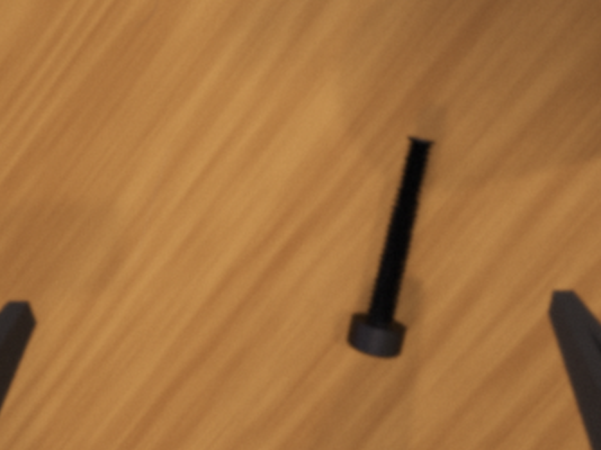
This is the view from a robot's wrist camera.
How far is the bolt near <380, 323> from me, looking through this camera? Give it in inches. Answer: 6.8in.
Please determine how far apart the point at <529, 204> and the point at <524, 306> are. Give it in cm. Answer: 2.7cm.
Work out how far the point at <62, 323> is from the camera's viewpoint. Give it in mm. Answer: 205mm.
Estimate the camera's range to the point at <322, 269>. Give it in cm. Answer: 18.7cm.
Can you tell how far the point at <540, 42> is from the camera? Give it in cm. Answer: 16.9cm.
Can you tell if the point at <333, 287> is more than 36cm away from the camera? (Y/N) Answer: N.
